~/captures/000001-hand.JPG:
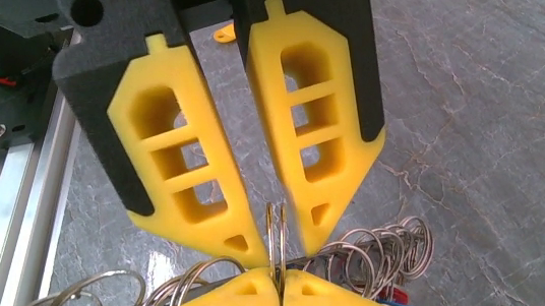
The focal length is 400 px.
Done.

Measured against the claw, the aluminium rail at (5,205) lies left.
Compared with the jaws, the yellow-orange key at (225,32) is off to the left.
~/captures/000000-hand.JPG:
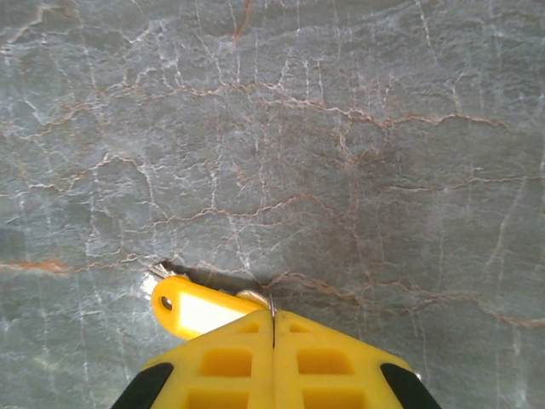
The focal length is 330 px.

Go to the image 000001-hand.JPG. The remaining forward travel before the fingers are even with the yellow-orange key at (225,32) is 31.1 centimetres.
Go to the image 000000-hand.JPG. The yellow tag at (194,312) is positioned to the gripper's left.
